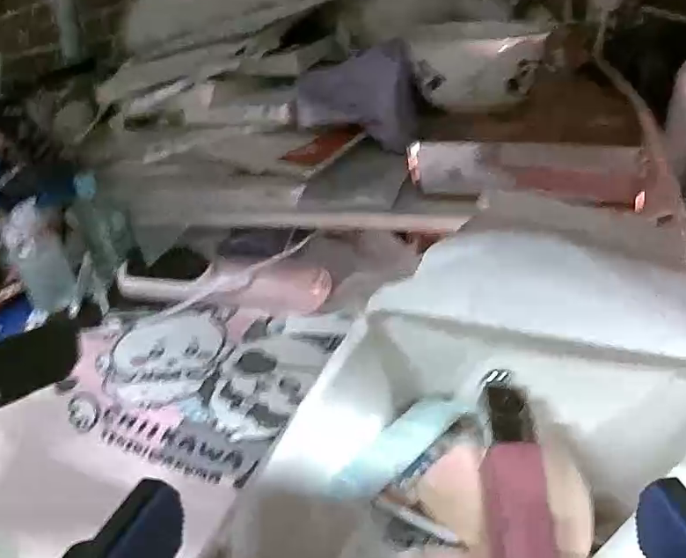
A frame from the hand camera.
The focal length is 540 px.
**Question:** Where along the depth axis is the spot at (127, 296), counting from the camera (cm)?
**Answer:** 47.2

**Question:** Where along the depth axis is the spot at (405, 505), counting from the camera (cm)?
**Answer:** 18.3

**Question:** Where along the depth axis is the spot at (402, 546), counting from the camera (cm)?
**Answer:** 17.6

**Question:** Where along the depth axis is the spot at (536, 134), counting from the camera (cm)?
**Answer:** 34.2

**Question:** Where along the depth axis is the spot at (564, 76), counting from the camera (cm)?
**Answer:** 44.6

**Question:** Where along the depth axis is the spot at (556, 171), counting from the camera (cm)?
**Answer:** 33.2

